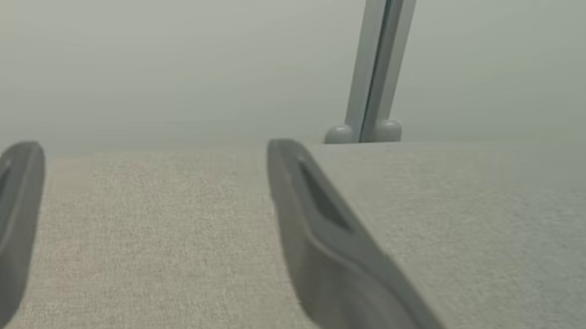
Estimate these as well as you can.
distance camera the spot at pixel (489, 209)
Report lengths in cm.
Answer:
44.7 centimetres.
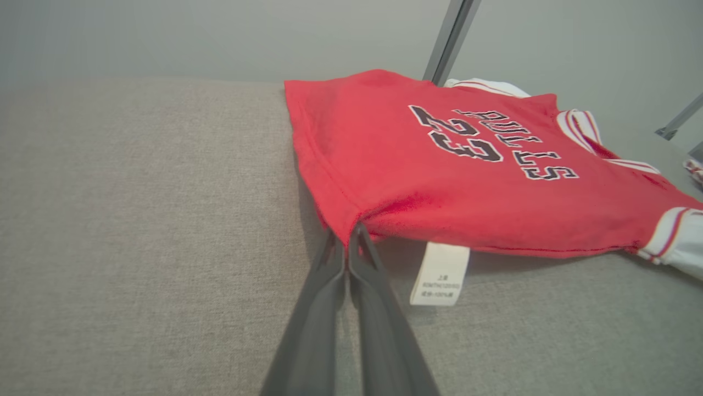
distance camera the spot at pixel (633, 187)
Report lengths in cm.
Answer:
25.6 centimetres.
